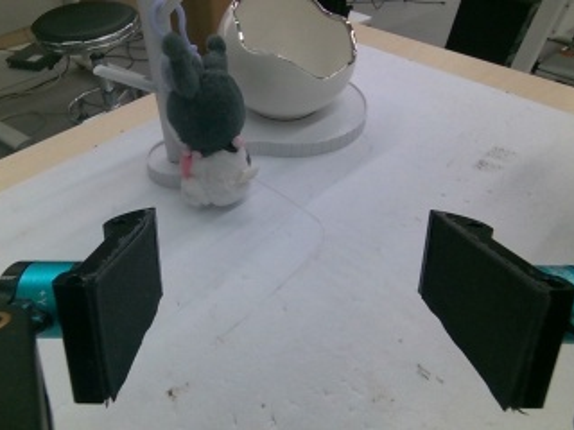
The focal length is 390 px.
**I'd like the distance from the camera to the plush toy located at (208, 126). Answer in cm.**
About 27.1 cm

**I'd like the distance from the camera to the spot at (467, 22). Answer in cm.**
About 188.5 cm

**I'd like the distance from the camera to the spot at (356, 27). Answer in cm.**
About 65.7 cm

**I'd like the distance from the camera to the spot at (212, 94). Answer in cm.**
About 26.6 cm

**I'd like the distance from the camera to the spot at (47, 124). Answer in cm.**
About 145.9 cm

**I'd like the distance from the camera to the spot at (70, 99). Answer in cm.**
About 159.2 cm

